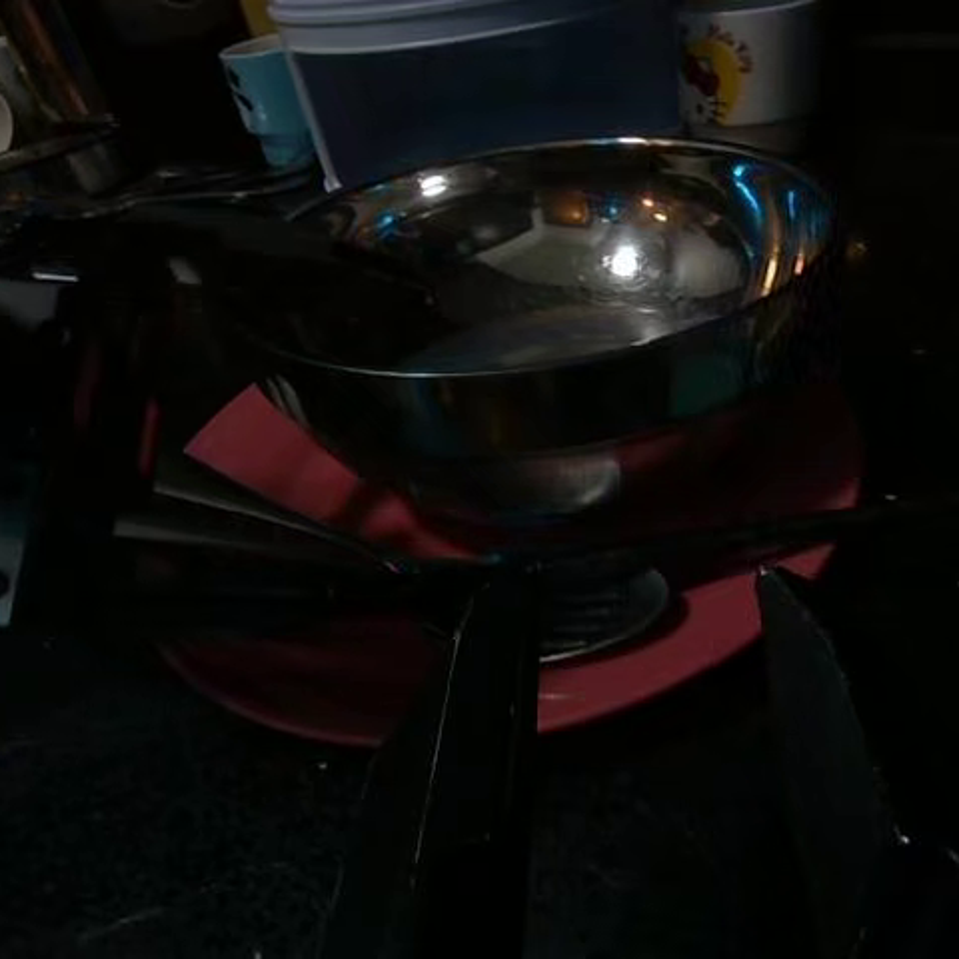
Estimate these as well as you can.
**How wide is the steel bowl at pixel [618, 290] from the gripper's point of view? A rough figure will do.**
13 cm

**So how far away from us is the steel bowl at pixel [618, 290] in this picture? A rough figure will do.**
28 cm

